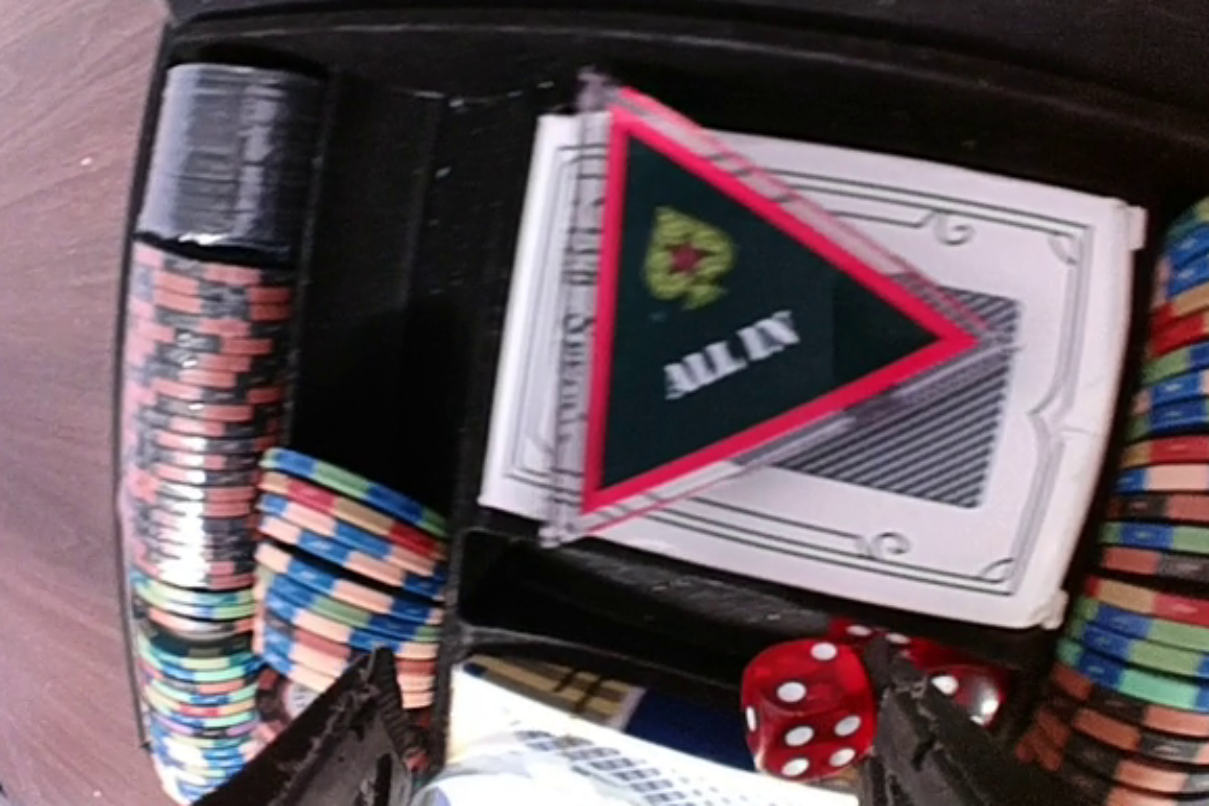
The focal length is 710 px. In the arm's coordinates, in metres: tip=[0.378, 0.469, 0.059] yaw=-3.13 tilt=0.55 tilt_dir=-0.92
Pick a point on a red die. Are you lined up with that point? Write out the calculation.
Red die: at (807, 700)
Going straight down, the gripper lands at: (688, 611)
Error right in the image ≈ 0.025 m
Error up in the image ≈ 0.001 m
Image right, in the arm's axes = (cos(yaw), sin(yaw)) = (cos(-3.13), sin(-3.13)) = (-1.000, -0.012)
Image up, in the arm's axes = (-sin(yaw), cos(yaw)) = (0.012, -1.000)
Move = error right × image right + error up × image up = 0.025 × (-1.000, -0.012) + 0.001 × (0.012, -1.000) = (-0.025, -0.001) m
Target = tip + move = (0.378, 0.469) + (-0.025, -0.001) = (0.353, 0.468) m
Length of the move = √((-0.025)² + (-0.001)²) = 0.025 m
Lined up (within 0.02 m)? 0.025 ≥ 0.02, so no
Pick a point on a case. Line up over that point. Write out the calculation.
Case: at (1034, 1)
Going straight down, the gripper lands at: (688, 611)
Error right in the image ≈ 0.057 m
Error up in the image ≈ 0.093 m
Image right, in the arm's axes = (cos(yaw), sin(yaw)) = (cos(-3.13), sin(-3.13)) = (-1.000, -0.012)
Image up, in the arm's axes = (-sin(yaw), cos(yaw)) = (0.012, -1.000)
Move = error right × image right + error up × image up = 0.057 × (-1.000, -0.012) + 0.093 × (0.012, -1.000) = (-0.056, -0.094) m
Target = tip + move = (0.378, 0.469) + (-0.056, -0.094) = (0.322, 0.375) m
Length of the move = √((-0.056)² + (-0.094)²) = 0.109 m
Lined up to begin with (within 0.02 m)? 0.109 ≥ 0.02, so no
